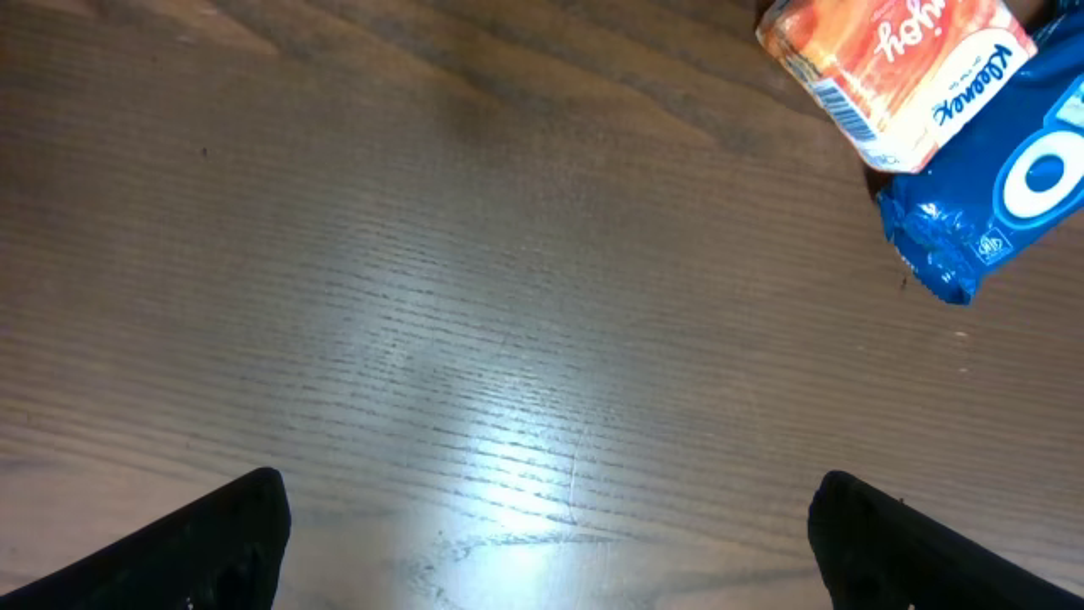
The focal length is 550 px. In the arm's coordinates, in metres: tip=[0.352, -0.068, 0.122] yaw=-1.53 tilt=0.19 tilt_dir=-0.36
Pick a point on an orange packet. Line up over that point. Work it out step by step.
Orange packet: at (901, 61)
Spot straight below the gripper: (518, 296)
Offset right in the image ~ 0.123 m
Offset up in the image ~ 0.087 m
Image right, in the arm's axes = (cos(yaw), sin(yaw)) = (cos(-1.53), sin(-1.53)) = (0.041, -0.999)
Image up, in the arm's axes = (-sin(yaw), cos(yaw)) = (0.999, 0.041)
Move = offset right * image right + offset up * image up = 0.123 * (0.041, -0.999) + 0.087 * (0.999, 0.041) = (0.092, -0.119) m
Goal = tip + move = (0.352, -0.068) + (0.092, -0.119) = (0.444, -0.187) m
Distance to move = sqrt(0.092**2 + (-0.119)**2) = 0.150 m
Already lined up (within 0.02 m)? 0.150 >= 0.02, so no
